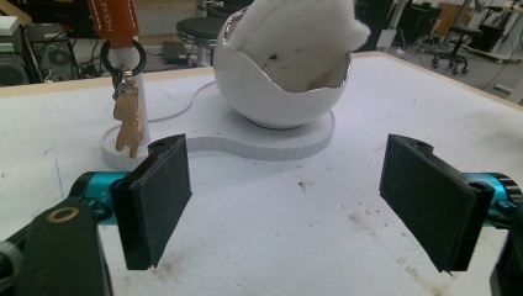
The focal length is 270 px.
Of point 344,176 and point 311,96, point 311,96 is higher.
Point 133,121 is 4.4 cm above the tabletop.
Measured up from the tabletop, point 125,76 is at 7.5 cm.
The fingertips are 8.9 cm off the tabletop.
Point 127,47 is 9.4 cm above the tabletop.
